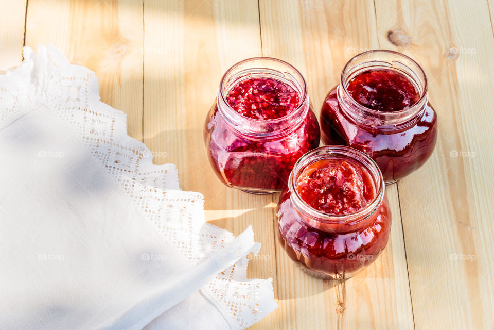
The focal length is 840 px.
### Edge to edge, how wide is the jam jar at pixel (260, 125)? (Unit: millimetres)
87 millimetres

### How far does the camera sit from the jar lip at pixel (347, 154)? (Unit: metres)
0.616 metres

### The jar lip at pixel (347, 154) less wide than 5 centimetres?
No

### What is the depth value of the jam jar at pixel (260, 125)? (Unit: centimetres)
61.0 centimetres

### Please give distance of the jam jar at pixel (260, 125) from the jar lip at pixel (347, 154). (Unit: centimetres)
6.8 centimetres

